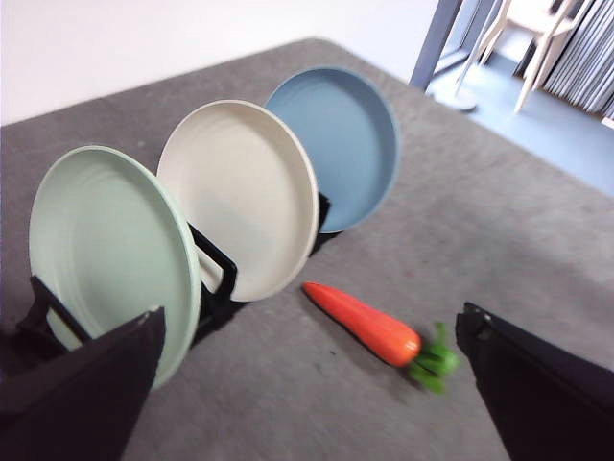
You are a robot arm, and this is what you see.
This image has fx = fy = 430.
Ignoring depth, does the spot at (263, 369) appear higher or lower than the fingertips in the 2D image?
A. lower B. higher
A
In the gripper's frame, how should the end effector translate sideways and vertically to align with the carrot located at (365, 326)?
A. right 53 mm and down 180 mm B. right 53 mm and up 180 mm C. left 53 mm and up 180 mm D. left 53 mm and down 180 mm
A
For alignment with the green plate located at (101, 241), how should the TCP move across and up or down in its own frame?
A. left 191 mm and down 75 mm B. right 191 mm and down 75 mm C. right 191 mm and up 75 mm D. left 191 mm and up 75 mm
A
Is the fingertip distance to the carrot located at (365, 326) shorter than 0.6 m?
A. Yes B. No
A
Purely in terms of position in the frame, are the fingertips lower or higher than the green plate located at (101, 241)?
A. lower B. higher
A
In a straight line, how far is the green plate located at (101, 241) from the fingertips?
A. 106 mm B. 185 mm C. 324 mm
C
